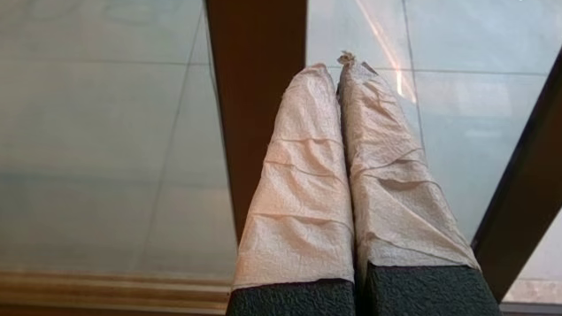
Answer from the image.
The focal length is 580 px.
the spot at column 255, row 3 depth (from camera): 461 millimeters
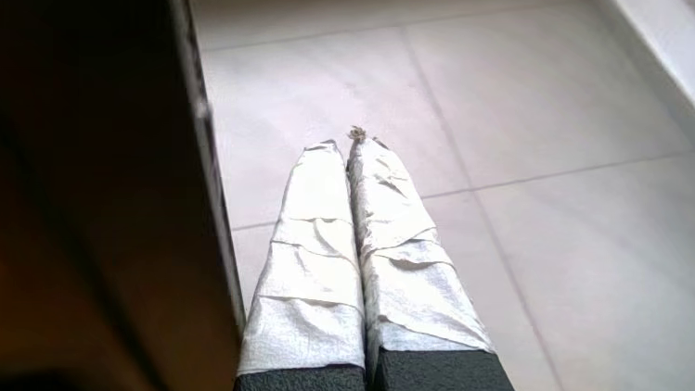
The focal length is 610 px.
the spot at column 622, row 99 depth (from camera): 1622 millimeters
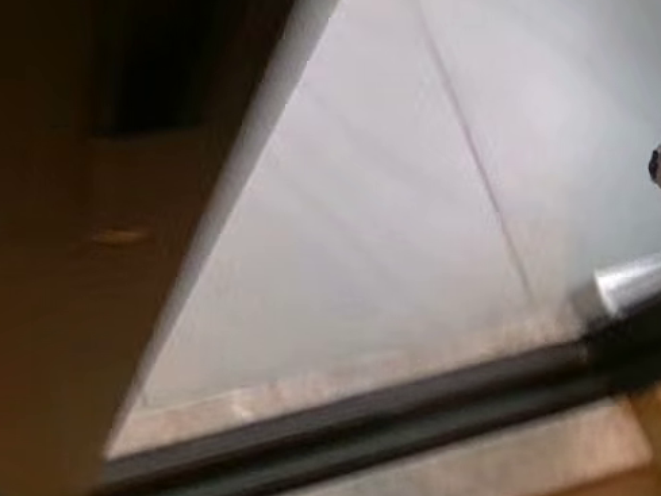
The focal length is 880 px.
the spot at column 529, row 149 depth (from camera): 1442 millimeters
